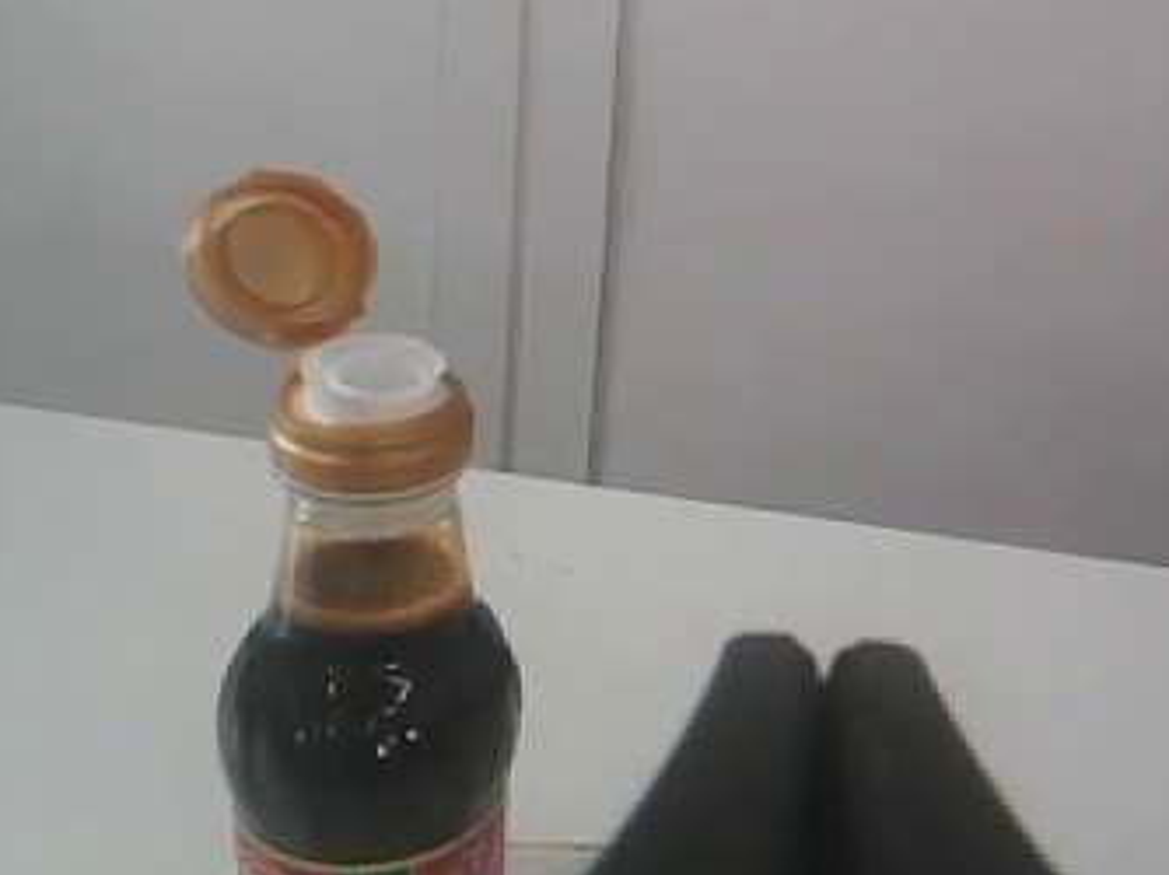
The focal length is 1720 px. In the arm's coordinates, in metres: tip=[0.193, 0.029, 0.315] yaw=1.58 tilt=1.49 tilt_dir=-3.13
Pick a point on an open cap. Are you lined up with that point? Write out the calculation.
Open cap: pixel (281, 260)
Where the gripper would land, going straight down: below the picture
Offset right in the picture ≈ -0.111 m
Offset up in the picture ≈ 0.246 m
Picture right, in the arm's axes = (cos(yaw), sin(yaw)) = (cos(1.58), sin(1.58)) = (-0.009, 1.000)
Picture up, in the arm's axes = (-sin(yaw), cos(yaw)) = (-1.000, -0.009)
Move = offset right × picture right + offset up × picture up = -0.111 × (-0.009, 1.000) + 0.246 × (-1.000, -0.009) = (-0.245, -0.113) m
New position = tip + move = (0.193, 0.029) + (-0.245, -0.113) = (-0.052, -0.084) m
Distance to move = √((-0.245)² + (-0.113)²) = 0.270 m
Lined up (within 0.02 m)? 0.270 ≥ 0.02, so no
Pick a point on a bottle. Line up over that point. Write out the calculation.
Bottle: pixel (362, 775)
Where the gripper would land, going straight down: below the picture
Offset right in the picture ≈ -0.087 m
Offset up in the picture ≈ 0.195 m
Picture right, in the arm's axes = (cos(yaw), sin(yaw)) = (cos(1.58), sin(1.58)) = (-0.009, 1.000)
Picture up, in the arm's axes = (-sin(yaw), cos(yaw)) = (-1.000, -0.009)
Move = offset right × picture right + offset up × picture up = -0.087 × (-0.009, 1.000) + 0.195 × (-1.000, -0.009) = (-0.194, -0.089) m
New position = tip + move = (0.193, 0.029) + (-0.194, -0.089) = (-0.001, -0.060) m
Distance to move = √((-0.194)² + (-0.089)²) = 0.213 m
Lined up to begin with (within 0.02 m)? 0.213 ≥ 0.02, so no
